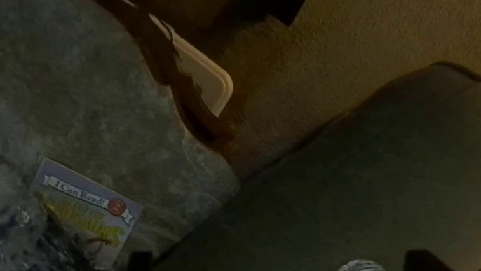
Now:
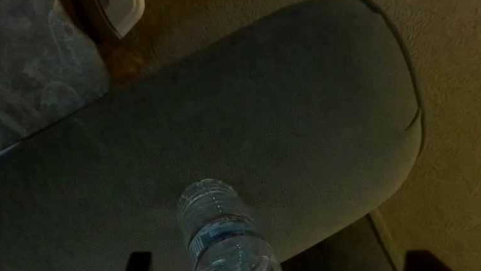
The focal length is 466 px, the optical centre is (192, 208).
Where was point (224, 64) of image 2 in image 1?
[346, 158]
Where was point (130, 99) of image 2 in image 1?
[268, 202]
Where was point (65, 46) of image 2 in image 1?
[198, 163]
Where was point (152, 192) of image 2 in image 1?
out of view
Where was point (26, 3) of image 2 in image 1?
[162, 138]
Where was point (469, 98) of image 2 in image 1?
out of view
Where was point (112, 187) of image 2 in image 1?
out of view
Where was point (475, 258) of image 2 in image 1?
out of view
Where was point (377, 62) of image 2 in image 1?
out of view
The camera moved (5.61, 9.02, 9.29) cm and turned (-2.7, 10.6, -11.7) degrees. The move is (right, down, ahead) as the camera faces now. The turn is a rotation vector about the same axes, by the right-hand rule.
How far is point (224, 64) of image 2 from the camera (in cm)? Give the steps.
In image 1: (346, 158)
Lens distortion: small
With the camera's turn undone = (346, 158) rotated by (2.7, -10.6, 11.7) degrees = (265, 161)
Shift in y = 161 - 64 = 97 px
Pixels from centre = 161 - 208 = -47 px
Depth = (focal length * move down - pixels from centre * move ahead) / shift = (466 * 9.02 - (-47) * 9.29) / 97 = (4203.32 - (-436.63)) / 97 = 4639.95 / 97 = 47.8 cm
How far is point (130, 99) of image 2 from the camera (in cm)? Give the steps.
In image 1: (268, 202)
Lens distortion: small
With the camera's turn undone = (268, 202) rotated by (2.7, -10.6, 11.7) degrees = (184, 187)
Shift in y = 187 - 99 = 88 px
Pixels from centre = 187 - 208 = -21 px
Depth = (focal length * move down - pixels from centre * move ahead) / shift = (466 * 9.02 - (-21) * 9.29) / 88 = (4203.32 - (-195.09)) / 88 = 4398.41 / 88 = 50.0 cm
